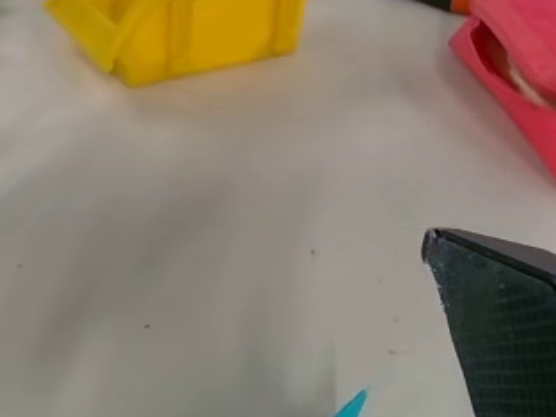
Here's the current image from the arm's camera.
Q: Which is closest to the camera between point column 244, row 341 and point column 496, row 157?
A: Point column 244, row 341
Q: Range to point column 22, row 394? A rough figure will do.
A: About 0.27 metres
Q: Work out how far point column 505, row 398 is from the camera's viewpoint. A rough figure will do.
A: About 0.09 metres
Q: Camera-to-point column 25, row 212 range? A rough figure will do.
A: About 0.35 metres
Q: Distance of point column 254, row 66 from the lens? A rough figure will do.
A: About 0.51 metres
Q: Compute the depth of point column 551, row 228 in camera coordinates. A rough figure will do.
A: About 0.41 metres
